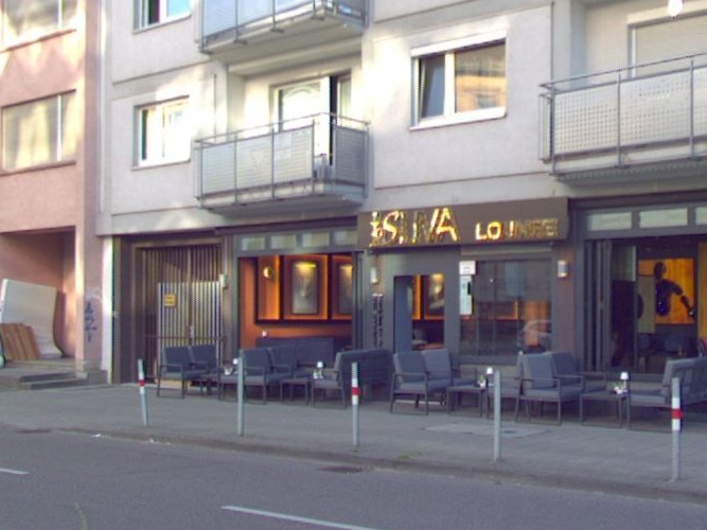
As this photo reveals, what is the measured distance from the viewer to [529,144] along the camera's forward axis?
1586 cm

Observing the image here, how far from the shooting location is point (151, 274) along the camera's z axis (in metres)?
23.3

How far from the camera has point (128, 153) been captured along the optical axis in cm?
2234

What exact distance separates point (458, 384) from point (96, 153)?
1083 cm

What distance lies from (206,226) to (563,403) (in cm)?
906

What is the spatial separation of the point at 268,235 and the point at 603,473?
10.5m

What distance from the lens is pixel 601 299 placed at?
1531cm

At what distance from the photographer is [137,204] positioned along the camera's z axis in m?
22.1

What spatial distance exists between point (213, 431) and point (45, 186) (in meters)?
11.3

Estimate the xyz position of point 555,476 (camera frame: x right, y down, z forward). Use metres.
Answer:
(1.99, 2.02, 10.30)

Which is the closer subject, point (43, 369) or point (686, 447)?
point (686, 447)

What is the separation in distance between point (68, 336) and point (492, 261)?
13.7 m

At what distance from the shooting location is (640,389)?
48.7 feet

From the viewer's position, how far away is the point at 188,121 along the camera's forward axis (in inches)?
865

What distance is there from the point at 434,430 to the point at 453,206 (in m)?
4.09

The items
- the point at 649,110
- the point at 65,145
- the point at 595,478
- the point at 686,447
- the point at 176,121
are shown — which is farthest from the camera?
the point at 65,145

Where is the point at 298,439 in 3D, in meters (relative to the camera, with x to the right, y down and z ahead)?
(-0.71, 2.21, 13.75)

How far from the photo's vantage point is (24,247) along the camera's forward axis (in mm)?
25972

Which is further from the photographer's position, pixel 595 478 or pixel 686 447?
pixel 686 447

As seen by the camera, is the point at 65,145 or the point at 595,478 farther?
the point at 65,145

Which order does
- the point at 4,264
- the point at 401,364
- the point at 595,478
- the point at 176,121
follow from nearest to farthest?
1. the point at 595,478
2. the point at 401,364
3. the point at 176,121
4. the point at 4,264

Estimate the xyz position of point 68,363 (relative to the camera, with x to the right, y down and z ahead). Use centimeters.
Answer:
(-707, 238, 2632)

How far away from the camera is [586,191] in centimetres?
1517
